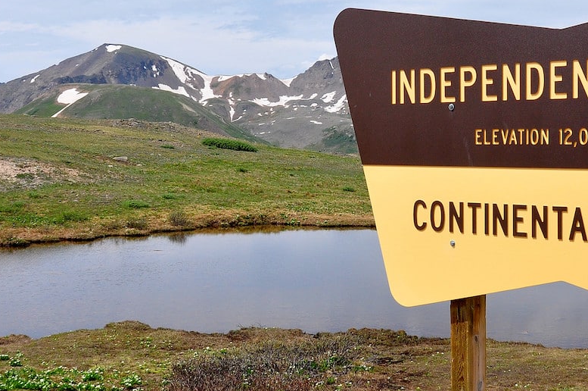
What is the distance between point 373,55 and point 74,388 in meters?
10.3

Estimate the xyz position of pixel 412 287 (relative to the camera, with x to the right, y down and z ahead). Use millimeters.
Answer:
(1121, 866, 7192)

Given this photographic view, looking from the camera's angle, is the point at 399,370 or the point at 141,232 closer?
the point at 399,370

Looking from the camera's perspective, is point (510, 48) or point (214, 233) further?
point (214, 233)

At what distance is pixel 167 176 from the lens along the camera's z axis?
56.7m

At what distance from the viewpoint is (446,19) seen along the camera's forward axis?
6.78m

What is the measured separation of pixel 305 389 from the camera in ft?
47.6

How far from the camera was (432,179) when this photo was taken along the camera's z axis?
6.99 metres

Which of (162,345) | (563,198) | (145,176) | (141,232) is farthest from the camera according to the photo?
(145,176)

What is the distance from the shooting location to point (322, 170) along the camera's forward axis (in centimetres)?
6856

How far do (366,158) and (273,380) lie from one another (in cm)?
858

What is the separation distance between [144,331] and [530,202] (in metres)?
16.1

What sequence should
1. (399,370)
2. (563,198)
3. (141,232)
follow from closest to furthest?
(563,198) < (399,370) < (141,232)

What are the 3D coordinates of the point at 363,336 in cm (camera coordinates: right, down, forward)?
(180, 357, 1955)

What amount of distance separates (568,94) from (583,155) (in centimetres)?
52

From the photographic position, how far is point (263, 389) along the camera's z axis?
14.5 meters

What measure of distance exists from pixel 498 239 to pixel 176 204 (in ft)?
138

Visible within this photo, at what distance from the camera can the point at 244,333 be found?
20.5 metres

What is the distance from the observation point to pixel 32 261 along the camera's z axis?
109 feet

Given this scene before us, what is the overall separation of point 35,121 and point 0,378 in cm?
6994

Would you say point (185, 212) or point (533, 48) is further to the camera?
point (185, 212)

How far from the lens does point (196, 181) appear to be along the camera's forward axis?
183 feet

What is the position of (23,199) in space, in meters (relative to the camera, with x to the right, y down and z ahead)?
(-14.98, 0.15, 44.65)
